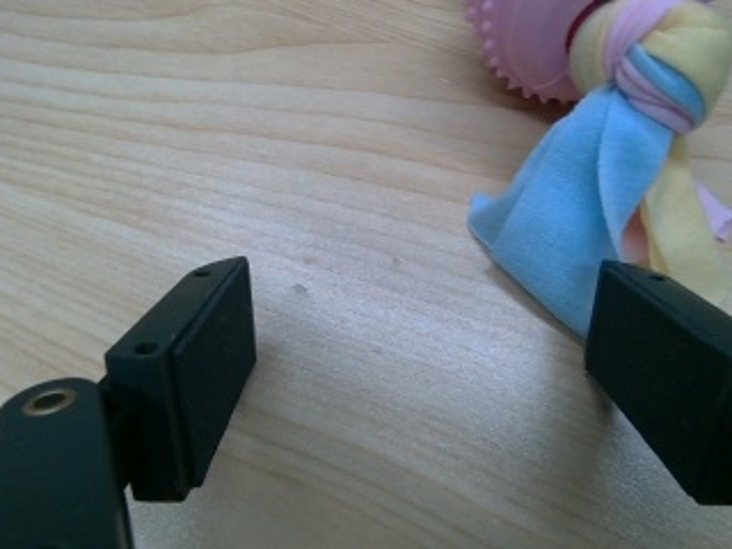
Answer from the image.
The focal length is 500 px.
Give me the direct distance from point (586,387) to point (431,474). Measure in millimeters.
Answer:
36 mm
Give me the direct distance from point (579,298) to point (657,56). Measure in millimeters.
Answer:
47 mm
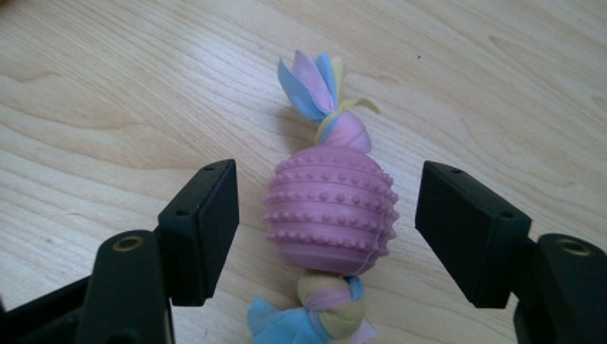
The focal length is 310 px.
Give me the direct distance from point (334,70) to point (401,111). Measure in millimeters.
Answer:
57 mm
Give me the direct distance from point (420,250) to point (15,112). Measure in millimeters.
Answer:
222 mm
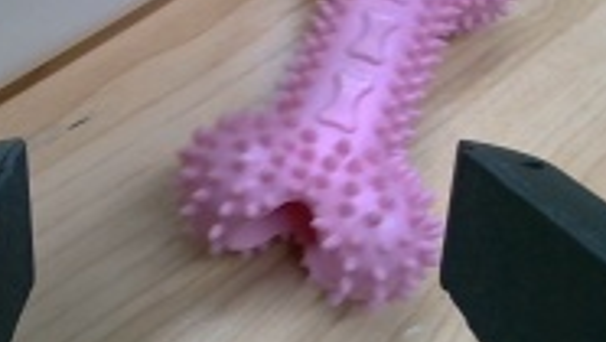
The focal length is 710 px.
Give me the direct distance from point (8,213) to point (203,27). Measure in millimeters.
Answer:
124 mm
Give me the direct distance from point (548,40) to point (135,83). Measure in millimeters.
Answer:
119 mm
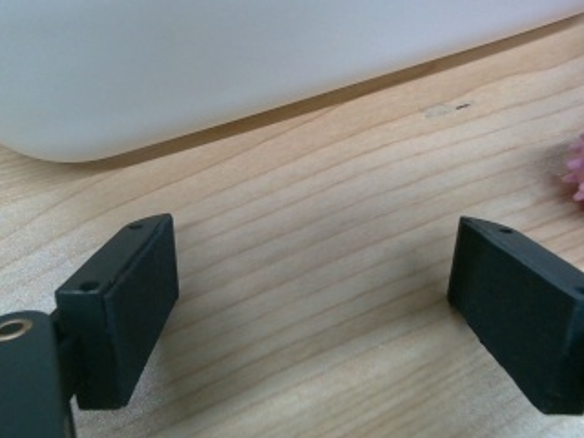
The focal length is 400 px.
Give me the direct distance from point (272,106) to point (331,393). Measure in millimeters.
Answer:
84 mm
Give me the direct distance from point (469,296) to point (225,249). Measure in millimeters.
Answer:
63 mm
